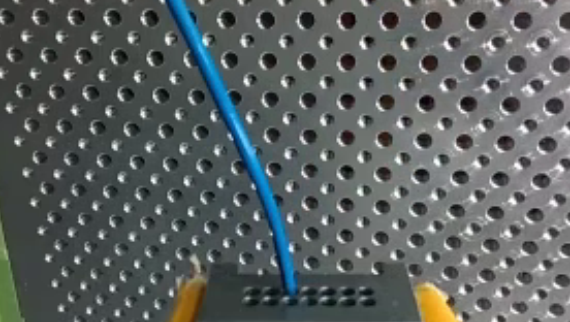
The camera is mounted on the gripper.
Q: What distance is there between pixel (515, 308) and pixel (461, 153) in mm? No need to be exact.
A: 106
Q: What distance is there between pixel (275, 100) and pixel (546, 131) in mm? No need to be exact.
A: 138
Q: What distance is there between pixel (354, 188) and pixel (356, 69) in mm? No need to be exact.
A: 67
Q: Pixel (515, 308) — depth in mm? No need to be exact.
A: 356
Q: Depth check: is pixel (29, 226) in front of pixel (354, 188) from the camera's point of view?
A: no
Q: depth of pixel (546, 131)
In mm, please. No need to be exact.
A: 309
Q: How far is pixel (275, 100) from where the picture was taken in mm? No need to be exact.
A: 334
